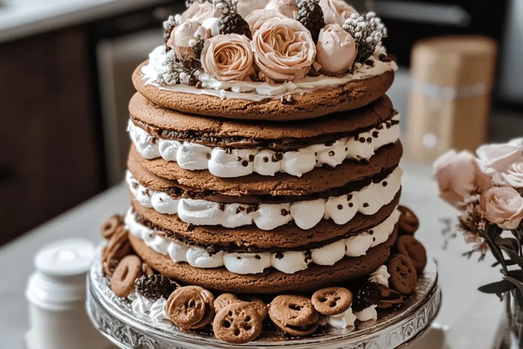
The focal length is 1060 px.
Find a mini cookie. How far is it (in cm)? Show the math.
Pixel: (247, 300)
Edge pixels: (216, 299), (266, 307)
Size in pixels = √((266 - 216)² + (307 - 299)²) = 51 px
True size ≈ 3.4 cm
Distance = focal length × true size / size in pixels = 1060 × 3.4 / 51 = 70.7 cm
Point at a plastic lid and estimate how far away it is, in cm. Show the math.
Pixel: (65, 257)
Edge pixels: (34, 263), (94, 252)
Size in pixels = √((94 - 34)² + (263 - 252)²) = 61 px
True size ≈ 4.9 cm
Distance = focal length × true size / size in pixels = 1060 × 4.9 / 61 = 85.1 cm
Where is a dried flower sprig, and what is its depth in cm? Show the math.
Pixel: (365, 33)
Edge pixels: (363, 15), (368, 59)
Size in pixels = √((368 - 363)² + (59 - 15)²) = 44 px
True size ≈ 3.0 cm
Distance = focal length × true size / size in pixels = 1060 × 3.0 / 44 = 72.3 cm
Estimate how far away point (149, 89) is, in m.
0.71
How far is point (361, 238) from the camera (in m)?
0.73
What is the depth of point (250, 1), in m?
0.74
